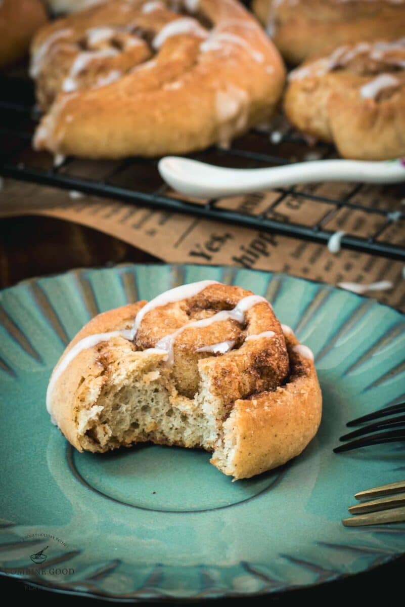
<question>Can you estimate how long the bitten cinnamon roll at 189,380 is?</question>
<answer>9.2 centimetres.</answer>
